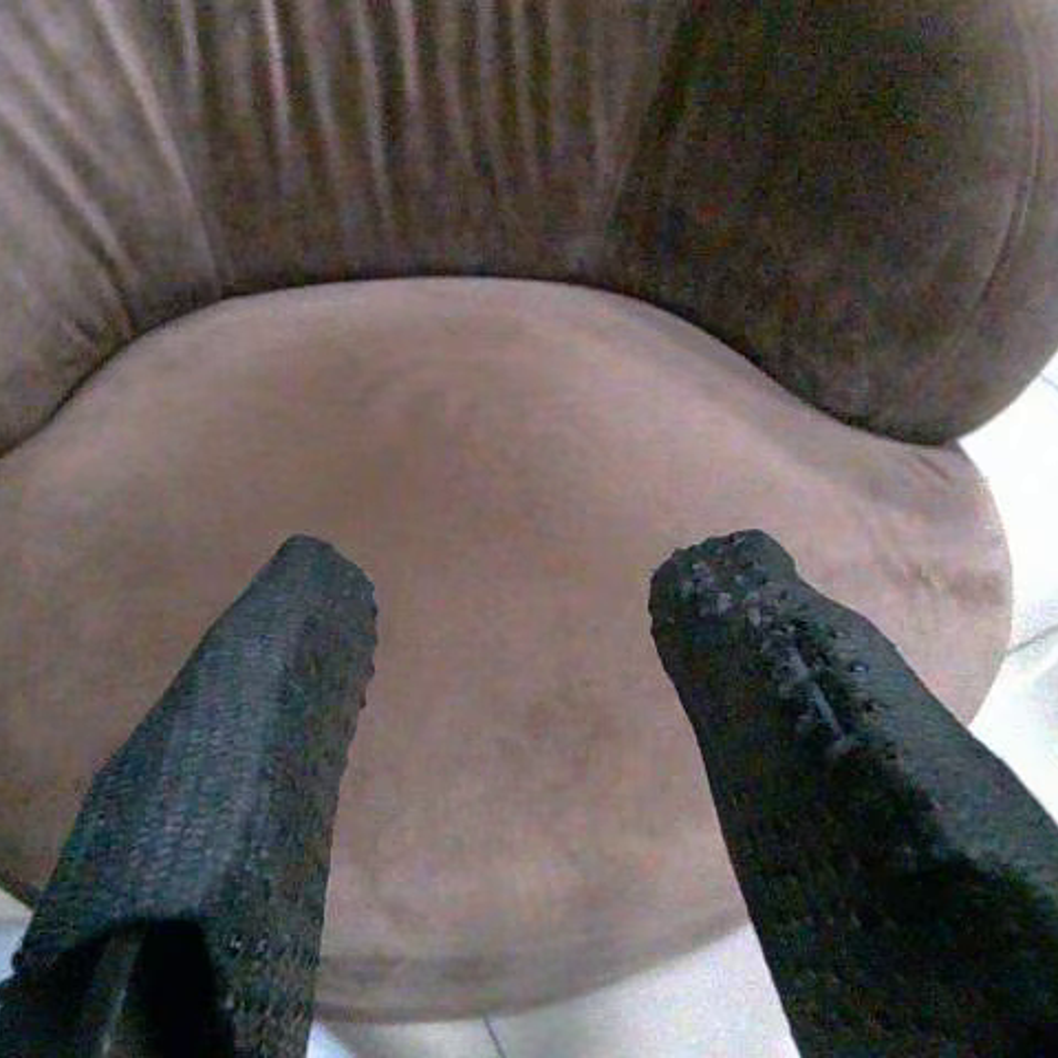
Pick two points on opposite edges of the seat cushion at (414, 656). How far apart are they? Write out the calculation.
Real span ≈ 53.7 cm
Edges: (414, 281), (414, 1015)
Span in the image = 1015 - 281 = 734 px
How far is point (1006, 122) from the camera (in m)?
0.526
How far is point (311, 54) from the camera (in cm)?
64.3
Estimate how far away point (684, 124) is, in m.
0.657
